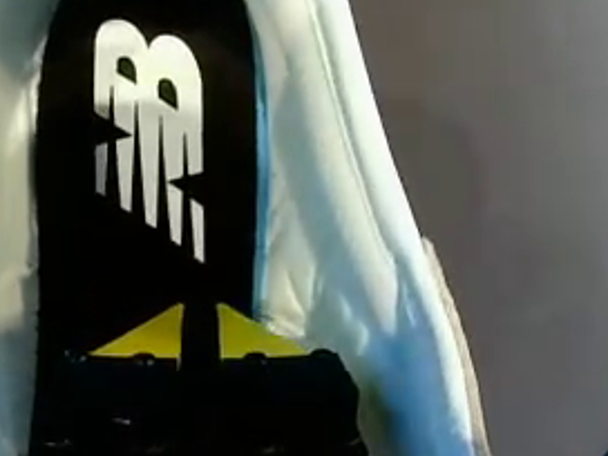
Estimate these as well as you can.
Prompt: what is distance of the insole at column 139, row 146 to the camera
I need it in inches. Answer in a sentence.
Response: The insole at column 139, row 146 is at a depth of 4 in.

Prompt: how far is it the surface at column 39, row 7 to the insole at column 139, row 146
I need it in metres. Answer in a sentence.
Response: The segment joining the surface at column 39, row 7 and the insole at column 139, row 146 has a length of 0.04 m.

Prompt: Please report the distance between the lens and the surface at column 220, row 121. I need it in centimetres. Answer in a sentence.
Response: Looking through the camera, the surface at column 220, row 121 is about 11 cm away.

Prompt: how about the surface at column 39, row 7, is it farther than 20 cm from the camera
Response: No

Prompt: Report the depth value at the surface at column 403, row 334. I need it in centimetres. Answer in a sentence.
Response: Along the camera's viewing axis, the surface at column 403, row 334 is 8 cm out.

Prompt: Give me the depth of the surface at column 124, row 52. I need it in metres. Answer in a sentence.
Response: In this image, the depth of the surface at column 124, row 52 is roughly 0.10 m.

